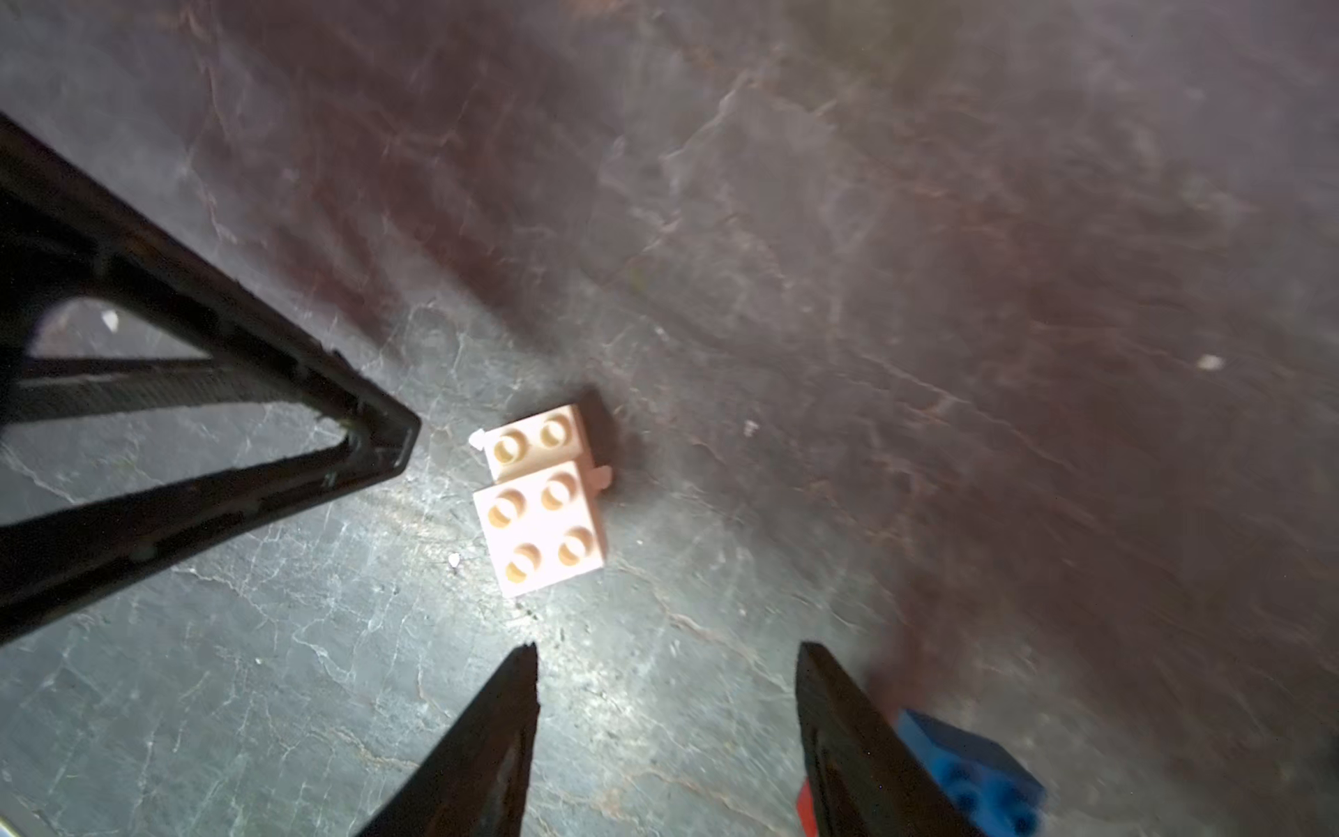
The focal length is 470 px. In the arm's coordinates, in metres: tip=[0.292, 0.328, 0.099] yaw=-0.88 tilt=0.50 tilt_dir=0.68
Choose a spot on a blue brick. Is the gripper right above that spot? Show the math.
Blue brick: pixel (992, 789)
Going straight down, the gripper lands at: (663, 561)
Error right in the picture ≈ 0.088 m
Error up in the picture ≈ -0.041 m
Picture right, in the arm's axes = (cos(yaw), sin(yaw)) = (cos(-0.88), sin(-0.88)) = (0.637, -0.771)
Picture up, in the arm's axes = (-sin(yaw), cos(yaw)) = (0.771, 0.637)
Move = error right × picture right + error up × picture up = 0.088 × (0.637, -0.771) + (-0.041) × (0.771, 0.637) = (0.024, -0.094) m
Target = tip + move = (0.292, 0.328) + (0.024, -0.094) = (0.316, 0.234) m
Distance to move = √(0.024² + (-0.094)²) = 0.097 m
Lined up (within 0.02 m)? 0.097 ≥ 0.02, so no
